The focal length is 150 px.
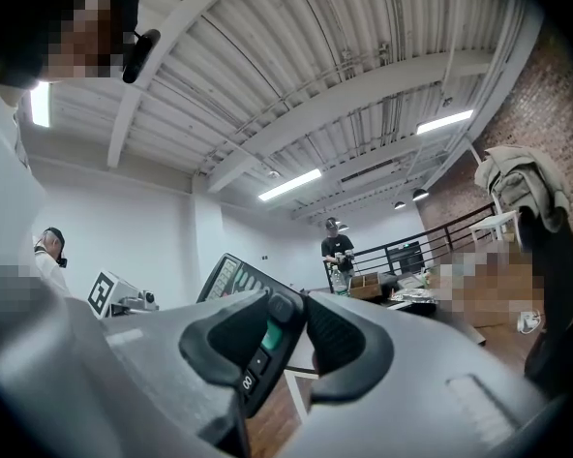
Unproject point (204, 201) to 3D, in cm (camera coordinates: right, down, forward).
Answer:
(-144.1, -46.6, 235.1)

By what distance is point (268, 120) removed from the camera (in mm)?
1690

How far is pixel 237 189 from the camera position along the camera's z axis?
3.277 metres

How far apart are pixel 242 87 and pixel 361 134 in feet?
6.991

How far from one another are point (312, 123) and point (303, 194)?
86.18 inches

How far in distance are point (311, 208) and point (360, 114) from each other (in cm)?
352.0

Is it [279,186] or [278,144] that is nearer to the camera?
[278,144]

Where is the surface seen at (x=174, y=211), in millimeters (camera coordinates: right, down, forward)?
(-1852, -270, 2068)

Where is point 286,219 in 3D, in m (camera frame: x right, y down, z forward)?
(-0.016, -0.331, 4.981)

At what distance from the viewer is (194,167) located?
217.2cm

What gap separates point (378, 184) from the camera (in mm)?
4096

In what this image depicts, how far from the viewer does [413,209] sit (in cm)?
475.0

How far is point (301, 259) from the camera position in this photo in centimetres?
506.0

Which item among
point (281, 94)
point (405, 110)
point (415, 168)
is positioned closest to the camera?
point (281, 94)

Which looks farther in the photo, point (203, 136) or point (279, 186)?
point (279, 186)

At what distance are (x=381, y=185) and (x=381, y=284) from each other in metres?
4.257

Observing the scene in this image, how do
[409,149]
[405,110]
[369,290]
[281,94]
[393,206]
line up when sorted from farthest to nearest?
[393,206], [409,149], [405,110], [281,94], [369,290]

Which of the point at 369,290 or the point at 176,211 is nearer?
the point at 369,290

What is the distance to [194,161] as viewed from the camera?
2041 millimetres

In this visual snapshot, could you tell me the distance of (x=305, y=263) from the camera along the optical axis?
17.016ft

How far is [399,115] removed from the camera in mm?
1742

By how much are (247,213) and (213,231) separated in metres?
1.297

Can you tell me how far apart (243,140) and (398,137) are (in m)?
3.141
